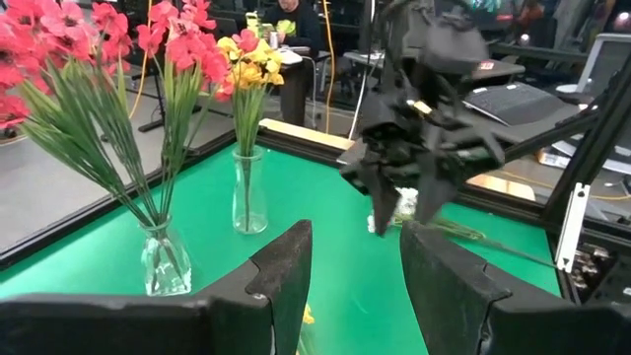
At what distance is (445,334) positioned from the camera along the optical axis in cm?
7.0

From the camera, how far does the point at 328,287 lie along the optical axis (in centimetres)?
45.6

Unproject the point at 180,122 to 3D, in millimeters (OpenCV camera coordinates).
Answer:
(-147, -62, 341)

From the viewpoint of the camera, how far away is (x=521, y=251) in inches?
21.46

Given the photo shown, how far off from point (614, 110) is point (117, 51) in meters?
0.681

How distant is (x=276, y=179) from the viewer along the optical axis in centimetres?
68.9

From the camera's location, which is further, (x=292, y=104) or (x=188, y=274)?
(x=292, y=104)

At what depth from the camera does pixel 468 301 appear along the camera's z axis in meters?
0.061

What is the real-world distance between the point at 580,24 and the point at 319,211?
351.1 centimetres

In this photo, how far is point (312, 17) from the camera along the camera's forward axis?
263.3 cm

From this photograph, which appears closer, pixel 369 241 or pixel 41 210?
pixel 369 241

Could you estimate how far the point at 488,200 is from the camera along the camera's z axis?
662 mm

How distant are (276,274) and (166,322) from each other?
0.035 m

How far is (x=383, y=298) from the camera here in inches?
17.57

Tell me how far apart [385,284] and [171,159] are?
0.336 metres

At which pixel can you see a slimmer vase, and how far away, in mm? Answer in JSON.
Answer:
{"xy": [247, 192], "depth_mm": 506}

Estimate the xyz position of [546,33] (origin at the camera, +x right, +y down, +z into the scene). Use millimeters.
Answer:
(2125, -1376, 2943)

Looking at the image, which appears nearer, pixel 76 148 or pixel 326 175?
pixel 76 148
